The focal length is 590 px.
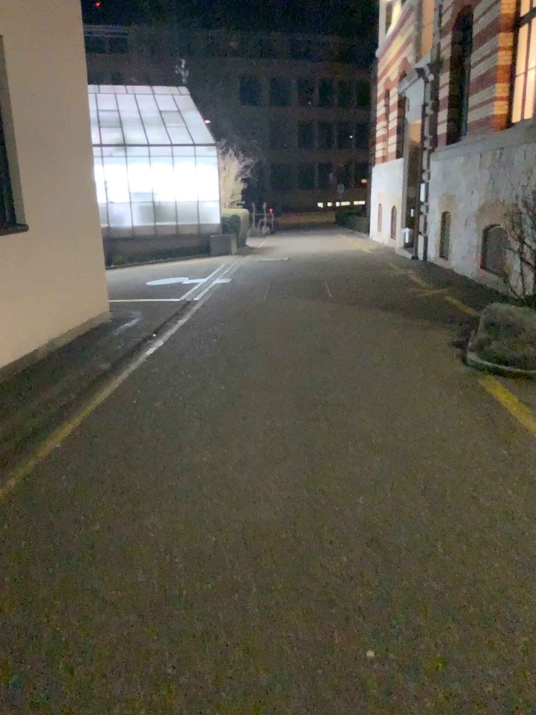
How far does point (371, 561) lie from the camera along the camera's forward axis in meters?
2.53

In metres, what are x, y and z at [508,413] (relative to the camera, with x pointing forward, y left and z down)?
(4.14, -1.69, 0.45)

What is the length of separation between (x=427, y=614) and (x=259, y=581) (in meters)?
0.67

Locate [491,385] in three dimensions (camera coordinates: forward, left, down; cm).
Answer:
(470, -179, 28)

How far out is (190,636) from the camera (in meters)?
2.14

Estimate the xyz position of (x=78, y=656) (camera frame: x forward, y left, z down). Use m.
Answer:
(2.06, 0.66, 1.07)

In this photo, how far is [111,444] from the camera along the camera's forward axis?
396 centimetres

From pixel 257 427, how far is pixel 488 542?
6.13ft

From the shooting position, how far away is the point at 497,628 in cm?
210

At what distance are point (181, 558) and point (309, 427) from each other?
1.67 meters

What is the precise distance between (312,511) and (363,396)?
5.93ft

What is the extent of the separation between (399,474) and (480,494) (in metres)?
0.45

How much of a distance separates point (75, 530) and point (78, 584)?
46 cm

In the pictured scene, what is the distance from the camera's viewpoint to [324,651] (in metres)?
2.04

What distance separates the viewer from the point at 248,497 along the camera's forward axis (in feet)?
10.3

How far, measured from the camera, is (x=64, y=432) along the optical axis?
13.8 ft

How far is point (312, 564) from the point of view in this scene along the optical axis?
2533 millimetres

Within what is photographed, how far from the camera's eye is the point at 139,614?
2.26 metres
